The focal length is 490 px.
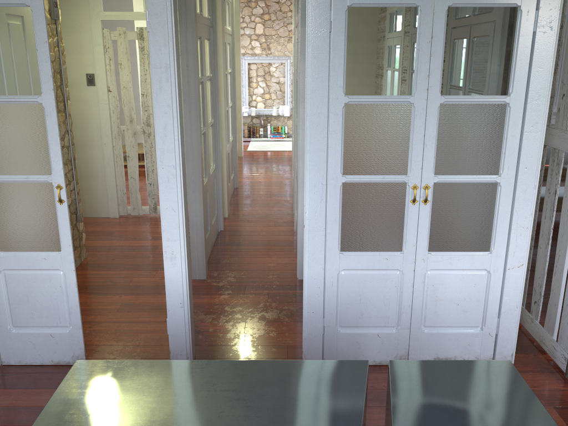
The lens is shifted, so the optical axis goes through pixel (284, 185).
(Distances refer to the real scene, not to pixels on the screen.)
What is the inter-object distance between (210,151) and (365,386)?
362 centimetres

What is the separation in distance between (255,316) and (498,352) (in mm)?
1613

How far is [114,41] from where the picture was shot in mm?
8635

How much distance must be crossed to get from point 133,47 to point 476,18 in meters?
7.33

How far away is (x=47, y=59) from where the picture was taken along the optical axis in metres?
2.52

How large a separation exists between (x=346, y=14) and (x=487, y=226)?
4.62ft

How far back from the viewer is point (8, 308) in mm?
2906

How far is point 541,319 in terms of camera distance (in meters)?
3.50

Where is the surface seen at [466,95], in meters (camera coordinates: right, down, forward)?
(0.96, -0.47, 2.59)

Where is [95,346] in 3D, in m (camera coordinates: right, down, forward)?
(-1.22, 1.04, 3.18)

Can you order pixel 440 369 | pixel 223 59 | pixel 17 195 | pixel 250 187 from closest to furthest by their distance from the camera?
pixel 440 369, pixel 17 195, pixel 223 59, pixel 250 187

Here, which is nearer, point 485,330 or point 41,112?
point 41,112

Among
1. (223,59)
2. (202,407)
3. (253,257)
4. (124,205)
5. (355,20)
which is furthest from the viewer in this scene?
(124,205)

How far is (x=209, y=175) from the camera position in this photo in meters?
4.61

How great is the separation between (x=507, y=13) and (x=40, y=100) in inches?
96.3

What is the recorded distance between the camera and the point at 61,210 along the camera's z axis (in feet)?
8.96

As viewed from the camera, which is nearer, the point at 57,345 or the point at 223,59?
the point at 57,345

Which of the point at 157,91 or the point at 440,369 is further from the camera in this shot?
the point at 157,91

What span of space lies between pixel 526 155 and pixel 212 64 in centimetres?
311

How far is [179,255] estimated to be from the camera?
9.15 feet

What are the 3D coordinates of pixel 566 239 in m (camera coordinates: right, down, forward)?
(1.65, 0.31, 2.88)

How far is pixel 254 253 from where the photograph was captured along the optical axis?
184 inches

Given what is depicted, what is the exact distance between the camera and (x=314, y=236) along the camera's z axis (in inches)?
109
